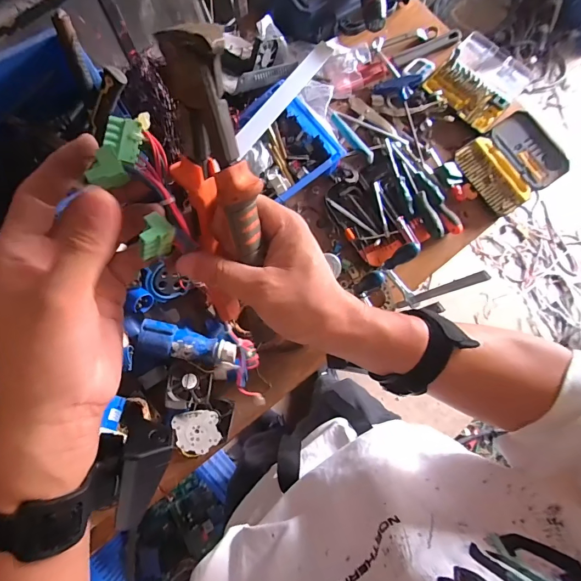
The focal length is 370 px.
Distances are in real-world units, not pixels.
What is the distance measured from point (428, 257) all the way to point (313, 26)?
598mm

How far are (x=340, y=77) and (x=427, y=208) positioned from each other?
0.395 m

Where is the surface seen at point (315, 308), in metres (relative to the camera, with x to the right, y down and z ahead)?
(0.015, 0.011, 0.230)

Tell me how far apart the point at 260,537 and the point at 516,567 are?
0.767ft

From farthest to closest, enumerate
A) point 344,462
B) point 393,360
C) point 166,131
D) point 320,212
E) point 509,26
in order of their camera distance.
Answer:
1. point 509,26
2. point 320,212
3. point 166,131
4. point 344,462
5. point 393,360

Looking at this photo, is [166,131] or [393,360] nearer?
[393,360]

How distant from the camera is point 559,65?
78.66 inches

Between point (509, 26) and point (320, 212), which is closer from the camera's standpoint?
point (320, 212)

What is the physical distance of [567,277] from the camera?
1.775 meters

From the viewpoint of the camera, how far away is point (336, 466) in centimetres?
41.1

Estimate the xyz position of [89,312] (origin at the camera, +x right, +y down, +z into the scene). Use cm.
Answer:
(-10.0, 1.1, 18.1)

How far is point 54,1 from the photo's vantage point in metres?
0.767

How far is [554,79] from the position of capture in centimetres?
201.2

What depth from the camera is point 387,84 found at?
92.0cm

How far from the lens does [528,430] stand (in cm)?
32.5

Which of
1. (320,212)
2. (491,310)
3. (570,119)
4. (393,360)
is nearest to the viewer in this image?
(393,360)

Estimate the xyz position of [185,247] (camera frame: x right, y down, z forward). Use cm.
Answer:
(-6.5, -2.7, 22.7)

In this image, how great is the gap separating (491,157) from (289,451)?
826 millimetres

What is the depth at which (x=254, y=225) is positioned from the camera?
228mm

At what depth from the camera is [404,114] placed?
0.915 m

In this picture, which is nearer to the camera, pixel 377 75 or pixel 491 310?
pixel 377 75

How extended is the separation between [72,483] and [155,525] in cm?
121.4

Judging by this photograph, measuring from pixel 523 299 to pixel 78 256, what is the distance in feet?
6.244
